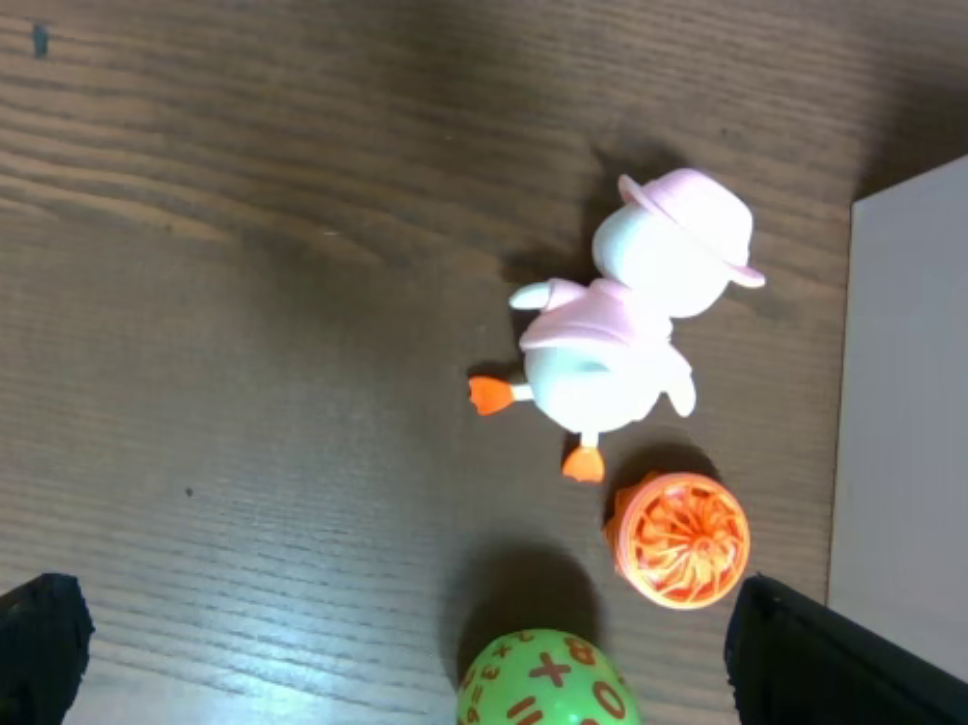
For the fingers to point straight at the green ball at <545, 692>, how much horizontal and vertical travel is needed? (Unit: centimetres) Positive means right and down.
[5.0, 11.8]

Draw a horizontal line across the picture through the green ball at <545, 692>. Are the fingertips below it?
no

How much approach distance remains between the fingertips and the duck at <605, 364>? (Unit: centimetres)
14.1

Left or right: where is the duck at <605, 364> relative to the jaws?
right

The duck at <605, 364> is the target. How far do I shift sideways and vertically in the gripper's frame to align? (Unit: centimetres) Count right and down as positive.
[7.3, 2.8]

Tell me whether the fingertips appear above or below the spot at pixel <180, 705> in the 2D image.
above

